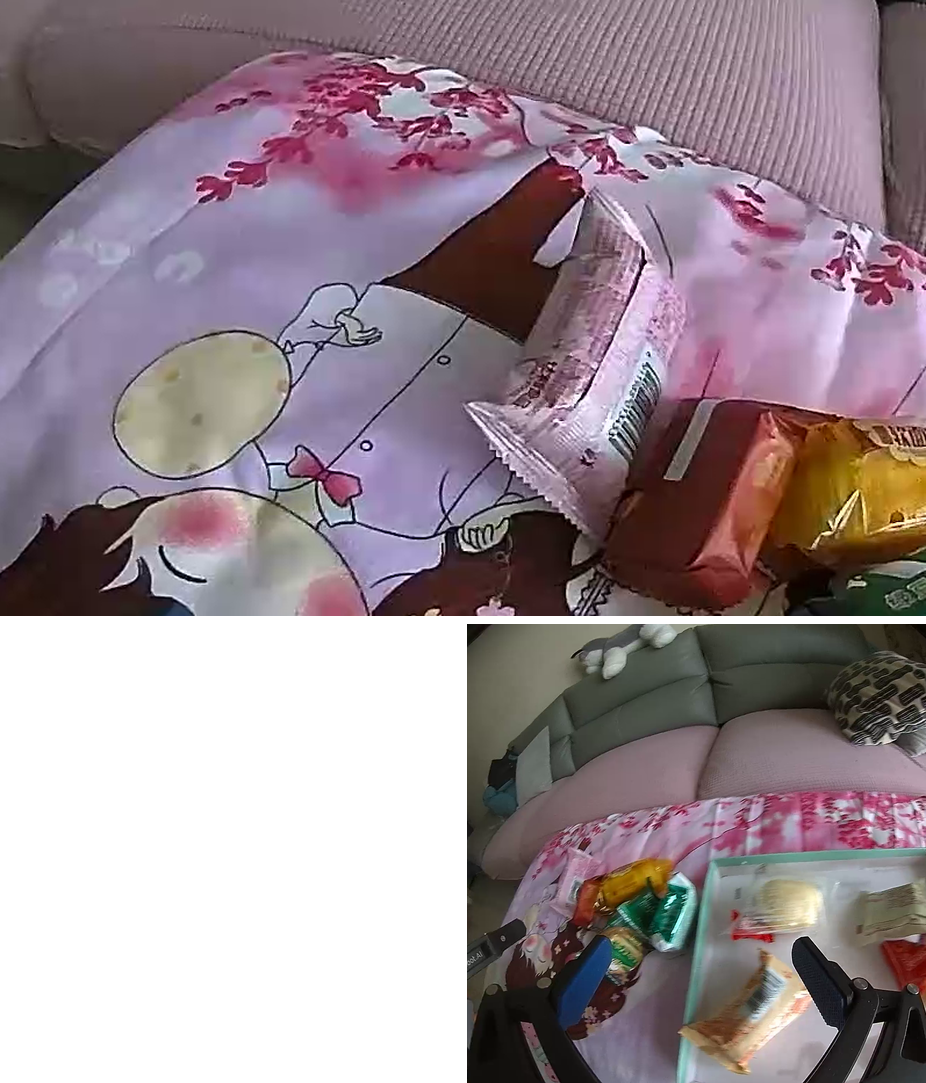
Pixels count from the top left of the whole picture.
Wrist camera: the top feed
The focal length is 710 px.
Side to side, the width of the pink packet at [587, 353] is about 4.7 centimetres.
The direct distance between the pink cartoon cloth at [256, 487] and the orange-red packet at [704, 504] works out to 14.0 centimetres.
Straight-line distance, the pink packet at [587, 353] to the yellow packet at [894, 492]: 10.7 centimetres.
